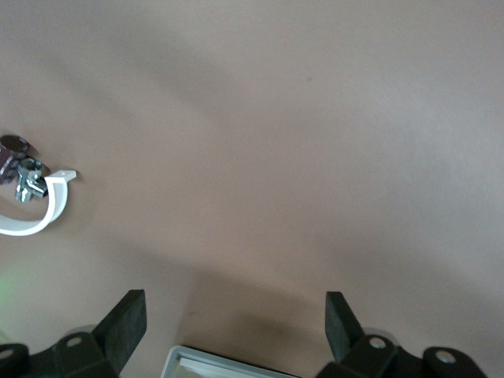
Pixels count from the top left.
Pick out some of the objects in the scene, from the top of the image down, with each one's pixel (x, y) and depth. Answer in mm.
1. silver metal fitting: [31, 182], 377 mm
2. white curved plastic part: [57, 183], 373 mm

